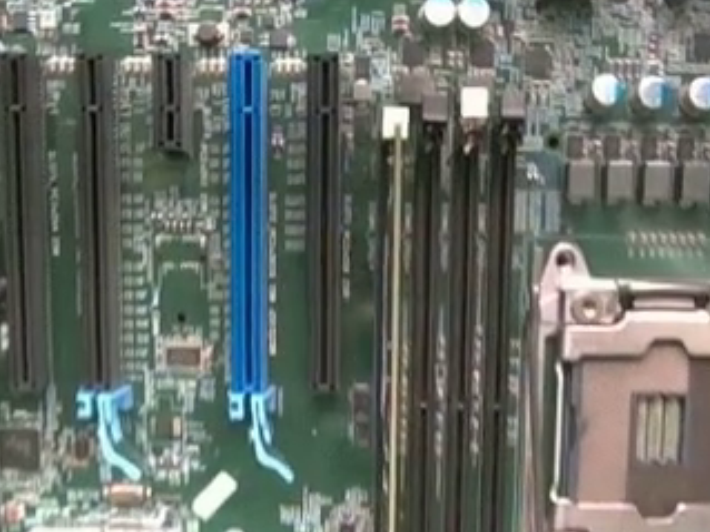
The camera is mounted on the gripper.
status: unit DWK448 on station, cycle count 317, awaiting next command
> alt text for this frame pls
Close-up of a green computer motherboard with black and blue expansion slots, memory slots and part of a metal-framed CPU socket.
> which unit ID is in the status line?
The status line gives the unit as DWK448.
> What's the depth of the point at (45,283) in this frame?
24.4 cm
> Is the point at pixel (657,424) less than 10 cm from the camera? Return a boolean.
false
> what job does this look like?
Probably motherboard assembly or inspection
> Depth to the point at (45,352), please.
24.3 cm
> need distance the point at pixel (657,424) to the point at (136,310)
15.1 cm
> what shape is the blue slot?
It's a long, narrow, straight bar with a thin groove running along it.
